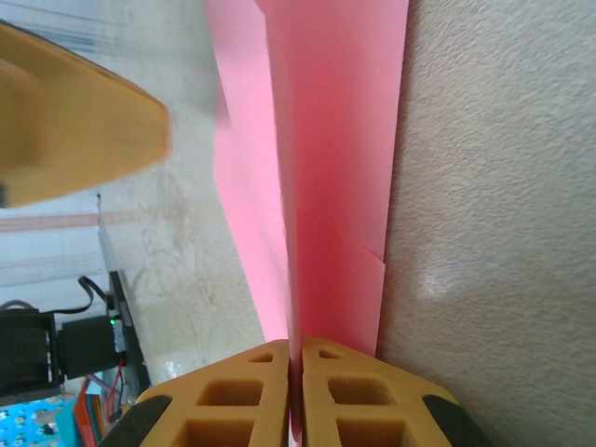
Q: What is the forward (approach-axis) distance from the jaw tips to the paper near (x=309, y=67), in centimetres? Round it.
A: 3cm
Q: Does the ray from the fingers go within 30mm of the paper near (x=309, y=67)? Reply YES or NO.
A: NO
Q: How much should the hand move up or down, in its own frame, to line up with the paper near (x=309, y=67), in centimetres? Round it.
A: 7cm up
